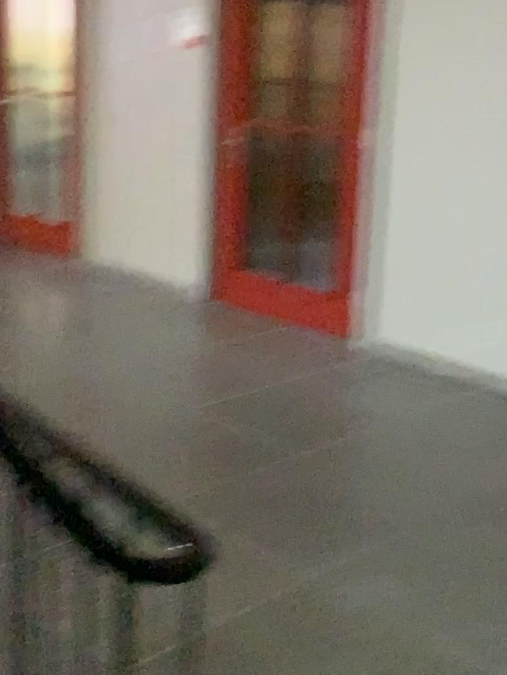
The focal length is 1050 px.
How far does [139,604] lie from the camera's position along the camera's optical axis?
9.52ft

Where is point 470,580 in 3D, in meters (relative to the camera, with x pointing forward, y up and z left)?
(3.09, -0.72, -0.64)

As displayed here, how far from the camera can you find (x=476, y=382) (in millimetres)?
4928

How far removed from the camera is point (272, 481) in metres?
3.71

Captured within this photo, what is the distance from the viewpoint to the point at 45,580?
2.90m

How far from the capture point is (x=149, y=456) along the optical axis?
387cm

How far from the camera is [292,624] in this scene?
2.83 m

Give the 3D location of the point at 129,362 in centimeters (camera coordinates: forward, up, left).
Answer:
(497, -11, 58)

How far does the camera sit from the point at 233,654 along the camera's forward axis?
2680 millimetres

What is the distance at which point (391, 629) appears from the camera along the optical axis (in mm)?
2819

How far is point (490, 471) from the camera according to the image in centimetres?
387
